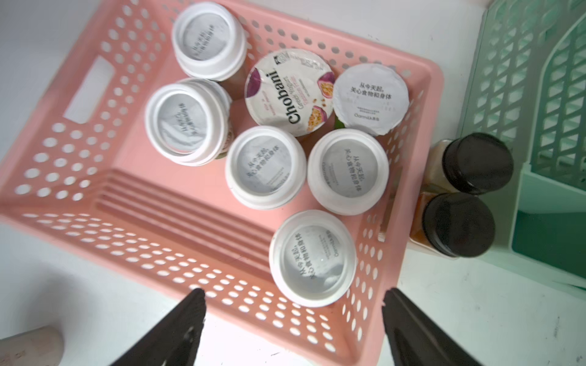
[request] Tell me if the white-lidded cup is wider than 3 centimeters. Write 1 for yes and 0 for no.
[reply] 1
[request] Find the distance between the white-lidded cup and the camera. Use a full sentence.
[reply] As far as I can tell, the white-lidded cup is 16.4 centimeters from the camera.
